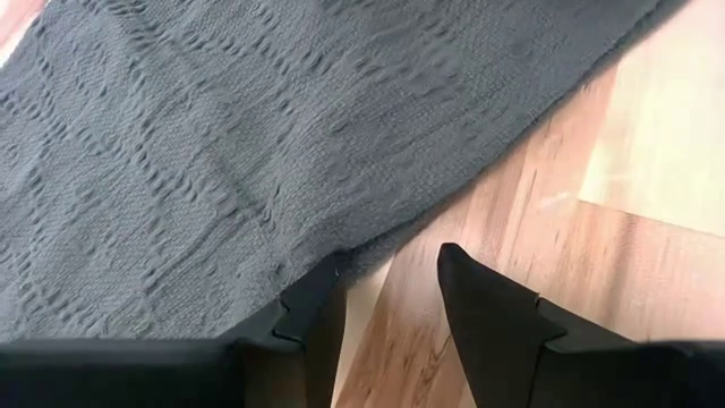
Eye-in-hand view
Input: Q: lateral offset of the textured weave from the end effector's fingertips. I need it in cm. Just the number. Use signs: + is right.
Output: -6.3
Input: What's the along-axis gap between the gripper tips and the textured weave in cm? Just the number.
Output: 5.2
